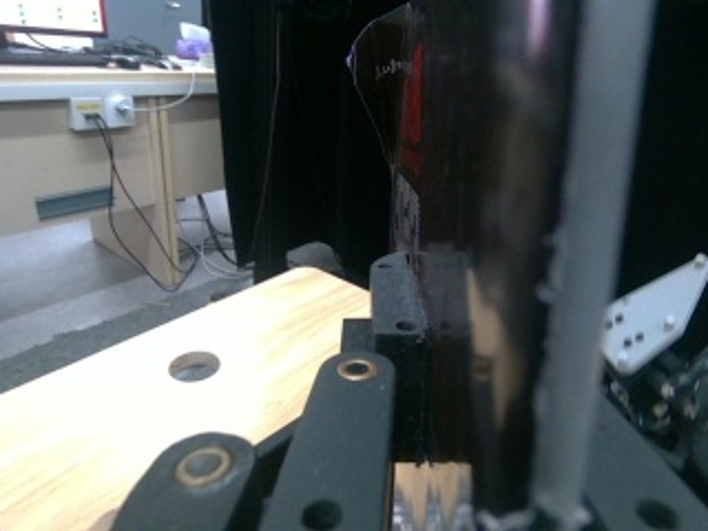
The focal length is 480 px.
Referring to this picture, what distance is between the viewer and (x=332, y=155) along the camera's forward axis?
167.8 centimetres

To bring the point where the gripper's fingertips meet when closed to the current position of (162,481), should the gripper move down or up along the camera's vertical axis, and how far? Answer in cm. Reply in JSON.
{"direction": "down", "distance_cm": 1.9}

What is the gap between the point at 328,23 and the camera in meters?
1.432

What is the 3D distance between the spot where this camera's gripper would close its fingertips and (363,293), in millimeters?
529

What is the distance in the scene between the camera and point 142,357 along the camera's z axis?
19.18 inches

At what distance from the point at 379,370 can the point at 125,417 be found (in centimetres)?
41.0

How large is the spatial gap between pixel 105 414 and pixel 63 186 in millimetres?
1164

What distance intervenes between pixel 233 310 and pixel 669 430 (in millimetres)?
450

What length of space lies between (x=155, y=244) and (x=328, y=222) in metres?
0.610

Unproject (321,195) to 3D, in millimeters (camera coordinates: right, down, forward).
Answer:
(-114, -251, 1734)

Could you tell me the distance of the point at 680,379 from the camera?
26.0cm

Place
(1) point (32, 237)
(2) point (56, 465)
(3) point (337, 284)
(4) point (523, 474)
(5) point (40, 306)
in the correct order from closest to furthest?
(4) point (523, 474)
(2) point (56, 465)
(3) point (337, 284)
(5) point (40, 306)
(1) point (32, 237)

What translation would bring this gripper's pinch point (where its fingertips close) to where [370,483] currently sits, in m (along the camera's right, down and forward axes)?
(-0.012, 0.018, -0.059)

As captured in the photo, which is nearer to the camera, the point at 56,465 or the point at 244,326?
the point at 56,465

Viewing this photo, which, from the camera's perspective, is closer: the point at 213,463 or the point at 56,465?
the point at 213,463

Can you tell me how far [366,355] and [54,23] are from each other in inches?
72.54

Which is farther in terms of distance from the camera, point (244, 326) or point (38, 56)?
point (38, 56)

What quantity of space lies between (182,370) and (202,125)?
4.306 feet

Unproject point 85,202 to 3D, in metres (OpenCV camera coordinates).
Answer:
(-0.782, -0.184, 1.411)

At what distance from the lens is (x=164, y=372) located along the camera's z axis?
46.9 cm

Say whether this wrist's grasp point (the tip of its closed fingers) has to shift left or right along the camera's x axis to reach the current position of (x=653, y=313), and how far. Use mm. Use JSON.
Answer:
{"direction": "right", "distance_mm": 161}

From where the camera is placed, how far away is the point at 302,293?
0.627 metres

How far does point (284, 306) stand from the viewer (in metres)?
0.598

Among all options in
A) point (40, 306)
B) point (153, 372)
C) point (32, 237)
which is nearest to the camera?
point (153, 372)

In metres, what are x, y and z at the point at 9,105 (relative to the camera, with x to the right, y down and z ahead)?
(-0.847, -0.396, 1.196)

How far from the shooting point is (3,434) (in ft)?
1.275

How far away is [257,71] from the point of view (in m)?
1.405
